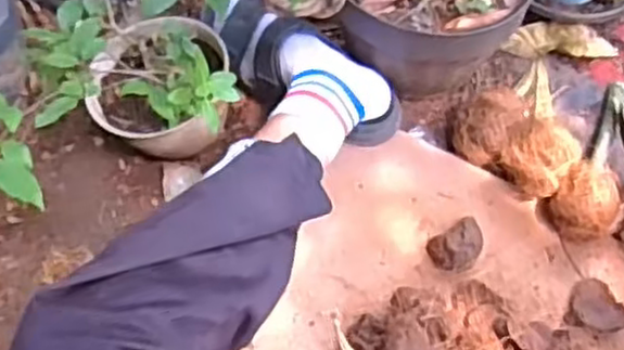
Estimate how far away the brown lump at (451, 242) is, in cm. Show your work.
Edges: (433, 263), (482, 231)
Physical size ~ 6.3 cm
Size in pixels = sqrt((482 - 433)**2 + (263 - 231)**2) = 59 px
Focal length ~ 790 px
Distance from the camera = focal length * physical size / size in pixels = 790 * 6.3 / 59 = 84.4 cm
